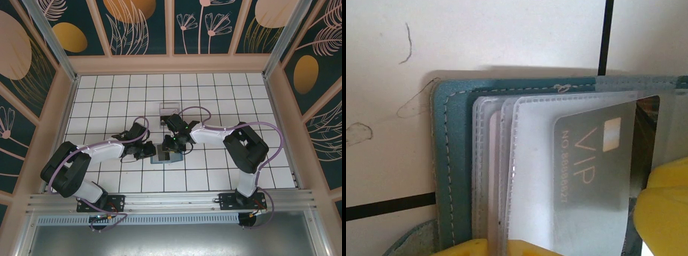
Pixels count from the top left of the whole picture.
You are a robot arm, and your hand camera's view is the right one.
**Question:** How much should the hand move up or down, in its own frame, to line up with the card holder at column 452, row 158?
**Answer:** 3 centimeters up

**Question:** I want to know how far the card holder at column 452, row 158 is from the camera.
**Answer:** 8 centimeters

